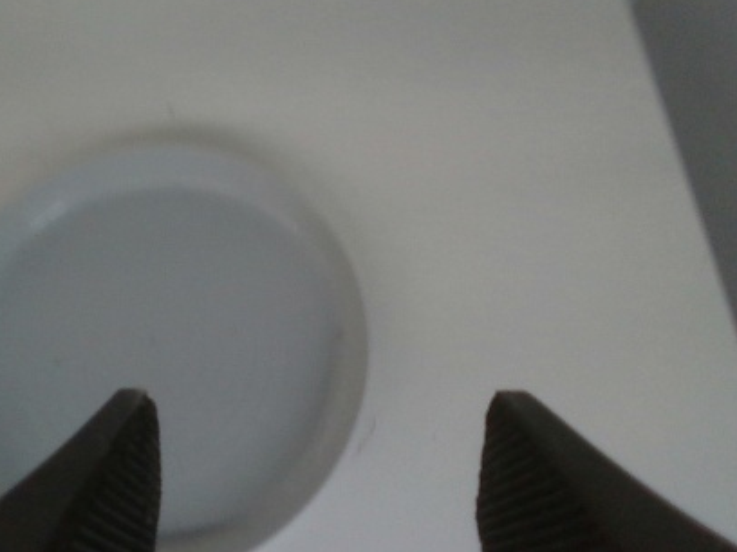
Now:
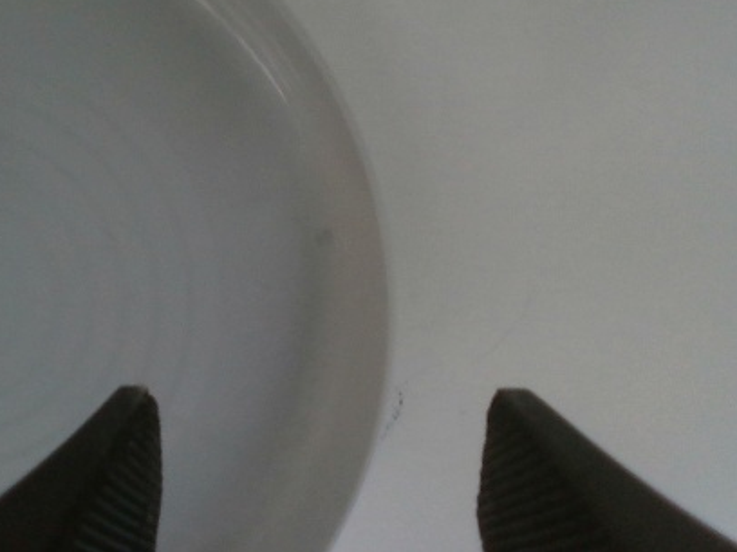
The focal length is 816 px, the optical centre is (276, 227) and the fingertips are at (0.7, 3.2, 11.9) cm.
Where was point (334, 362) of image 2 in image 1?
[339, 401]
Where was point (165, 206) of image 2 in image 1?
[263, 317]
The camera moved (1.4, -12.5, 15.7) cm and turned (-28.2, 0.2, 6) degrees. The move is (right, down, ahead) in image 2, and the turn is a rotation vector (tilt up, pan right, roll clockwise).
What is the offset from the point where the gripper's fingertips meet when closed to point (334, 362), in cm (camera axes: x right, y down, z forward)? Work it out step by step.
In image 1: (339, 401)
Lens distortion: small
Corrected for the turn = (339, 401) rotated by (28.2, -0.2, -6) degrees = (334, -16)
Disparity in y = -16 - 362 = -378 px
Pixels from centre = -16 - 227 = -243 px
Depth = (focal length * move down - pixels from centre * move ahead) / disparity = (816 * (-12.5) - (-243) * 15.7) / (-378) = (-10200 - (-3815.1)) / (-378) = -6384.9 / (-378) = 16.9 cm
Right of the camera = (x - centre x) * depth / focal length = (334 - 276) * 16.9 / 816 = 1.2 cm
Down from the camera = (y - centre y) * depth / focal length = (362 - 227) * 16.9 / 816 = 2.8 cm
Offset = (right, down, depth) - fingertips = (1.2, 2.8, 16.9) - (0.7, 3.2, 11.9) = (0.5, -0.4, 5.0) cm
Would the fingertips close on that exact spot? no
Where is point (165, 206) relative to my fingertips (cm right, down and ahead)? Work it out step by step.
In image 1: (263, 317)
Lens distortion: small
Corrected for the turn = (263, 317) rotated by (28.2, -0.2, -6) degrees = (247, -99)
Disparity in y = -99 - 206 = -305 px
Pixels from centre = -99 - 227 = -326 px
Depth = (focal length * move down - pixels from centre * move ahead) / disparity = (816 * (-12.5) - (-326) * 15.7) / (-305) = (-10200 - (-5118.2)) / (-305) = -5081.8 / (-305) = 16.7 cm
Right of the camera = (x - centre x) * depth / focal length = (165 - 276) * 16.7 / 816 = -2.3 cm
Down from the camera = (y - centre y) * depth / focal length = (206 - 227) * 16.7 / 816 = -0.4 cm
Offset = (right, down, depth) - fingertips = (-2.3, -0.4, 16.7) - (0.7, 3.2, 11.9) = (-3.0, -3.6, 4.8) cm
Would the fingertips close on that exact spot? no
